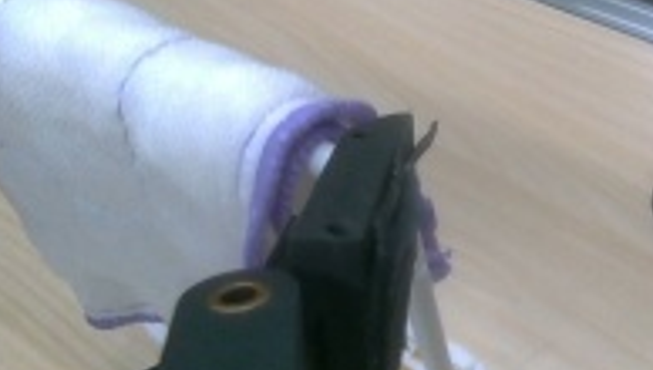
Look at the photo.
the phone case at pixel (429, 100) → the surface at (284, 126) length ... not found
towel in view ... yes
